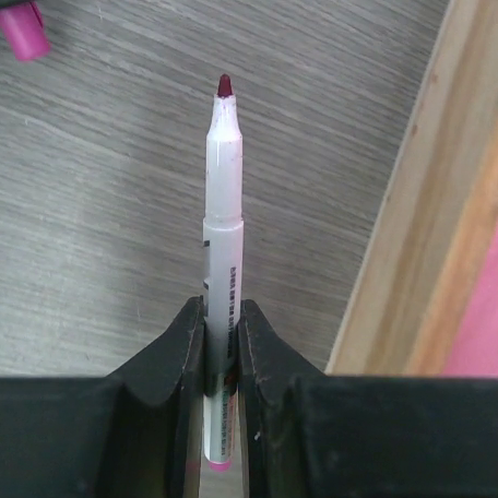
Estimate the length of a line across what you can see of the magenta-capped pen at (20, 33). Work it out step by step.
Real size ≈ 1.1 cm
Opposite edges: (7, 38), (43, 26)
Size in pixels = √((43 − 7)² + (38 − 26)²) = 38 px
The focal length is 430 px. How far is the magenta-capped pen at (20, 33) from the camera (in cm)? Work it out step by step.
Distance from the camera = focal length × real size / size in pixels = 430 × 1.1 / 38 = 12.4 cm
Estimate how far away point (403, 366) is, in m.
0.160
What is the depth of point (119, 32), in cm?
15.7
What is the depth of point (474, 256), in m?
0.150
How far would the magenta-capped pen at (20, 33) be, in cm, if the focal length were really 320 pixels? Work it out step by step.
Distance from the camera = focal length × real size / size in pixels = 320 × 1.1 / 38 = 9.3 cm
